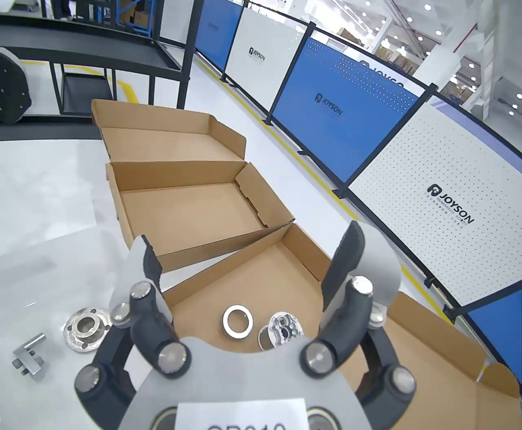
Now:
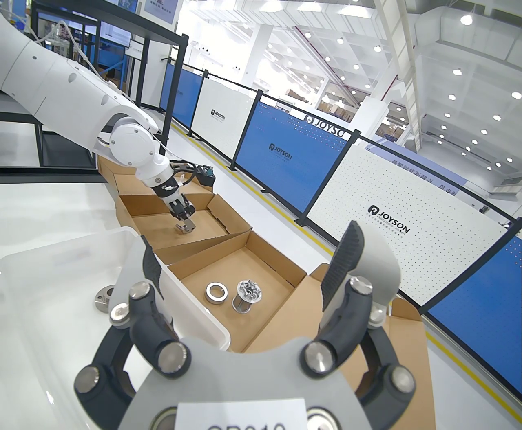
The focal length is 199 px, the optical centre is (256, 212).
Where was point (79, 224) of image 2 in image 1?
[60, 201]
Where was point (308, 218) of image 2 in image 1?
[349, 189]
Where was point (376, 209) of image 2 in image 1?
[438, 189]
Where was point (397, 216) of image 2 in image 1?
[461, 201]
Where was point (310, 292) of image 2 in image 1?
hidden
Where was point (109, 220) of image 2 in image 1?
[101, 196]
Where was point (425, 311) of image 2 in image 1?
[464, 312]
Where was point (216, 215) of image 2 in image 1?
[246, 193]
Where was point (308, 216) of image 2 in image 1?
[350, 187]
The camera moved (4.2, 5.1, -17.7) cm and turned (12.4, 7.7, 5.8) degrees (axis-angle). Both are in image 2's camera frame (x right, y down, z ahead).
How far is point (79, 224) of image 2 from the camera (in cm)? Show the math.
In image 1: (60, 201)
Lens distortion: too large to triangulate
Depth by eye ≈ 43.7 cm
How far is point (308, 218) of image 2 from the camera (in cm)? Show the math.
In image 1: (349, 189)
Lens distortion: small
With the camera's turn undone = (349, 189) rotated by (-12.4, -7.7, -5.8) degrees = (317, 225)
Disparity in x = 317 - 308 = 9 px, too small to triangulate
Depth by eye ≈ 203.7 cm
